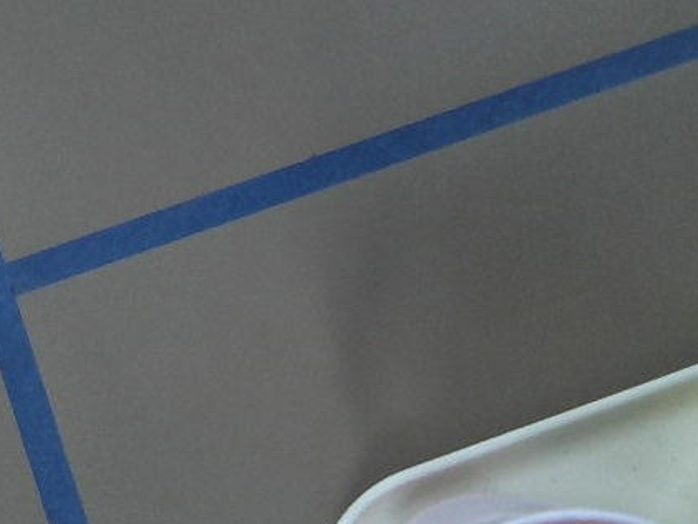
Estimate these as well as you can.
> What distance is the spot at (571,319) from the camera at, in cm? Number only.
22.3
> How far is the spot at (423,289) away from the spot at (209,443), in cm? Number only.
7.4
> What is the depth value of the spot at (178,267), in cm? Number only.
21.9
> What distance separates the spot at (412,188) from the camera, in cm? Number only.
22.6
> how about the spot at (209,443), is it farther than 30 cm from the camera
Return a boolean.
False
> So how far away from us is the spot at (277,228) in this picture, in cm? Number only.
22.2
